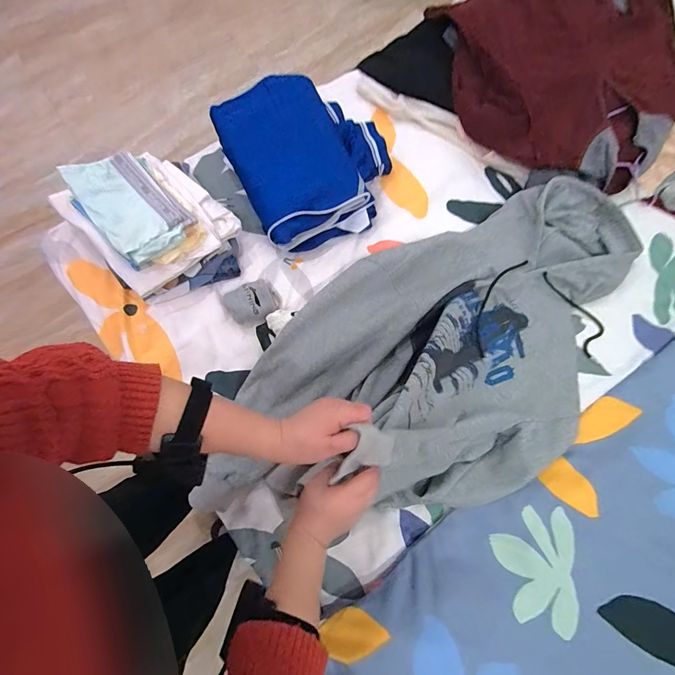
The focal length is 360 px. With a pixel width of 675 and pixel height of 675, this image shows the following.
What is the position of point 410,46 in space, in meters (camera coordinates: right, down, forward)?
(0.173, -0.691, 0.853)

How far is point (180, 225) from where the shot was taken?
2.013ft

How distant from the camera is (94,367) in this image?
0.954 feet

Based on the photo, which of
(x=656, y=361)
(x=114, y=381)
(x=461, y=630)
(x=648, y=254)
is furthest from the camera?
(x=648, y=254)

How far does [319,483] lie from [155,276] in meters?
0.453

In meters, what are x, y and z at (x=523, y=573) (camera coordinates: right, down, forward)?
(0.303, 0.384, 0.586)

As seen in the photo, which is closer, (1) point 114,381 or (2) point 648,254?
(1) point 114,381

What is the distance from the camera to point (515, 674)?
533mm

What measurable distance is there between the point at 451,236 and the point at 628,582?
0.674 metres

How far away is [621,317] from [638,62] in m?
0.544

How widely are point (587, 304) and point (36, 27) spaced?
2.634 meters

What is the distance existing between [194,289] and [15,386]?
477 mm

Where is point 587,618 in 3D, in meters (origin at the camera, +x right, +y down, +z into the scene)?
(0.395, 0.443, 0.567)

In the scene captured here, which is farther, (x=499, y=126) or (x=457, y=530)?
(x=499, y=126)

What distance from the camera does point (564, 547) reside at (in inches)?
23.49

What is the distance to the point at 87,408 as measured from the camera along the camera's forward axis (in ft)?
0.908

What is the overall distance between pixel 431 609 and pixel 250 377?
466 mm

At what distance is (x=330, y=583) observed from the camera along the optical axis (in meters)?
0.623

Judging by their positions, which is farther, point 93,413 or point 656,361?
point 656,361

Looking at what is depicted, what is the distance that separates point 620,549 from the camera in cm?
60.3

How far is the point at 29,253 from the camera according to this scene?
137.7 centimetres

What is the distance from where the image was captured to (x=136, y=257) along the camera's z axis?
59.0 centimetres

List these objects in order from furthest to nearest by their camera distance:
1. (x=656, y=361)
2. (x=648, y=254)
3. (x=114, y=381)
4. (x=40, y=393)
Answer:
1. (x=648, y=254)
2. (x=656, y=361)
3. (x=114, y=381)
4. (x=40, y=393)
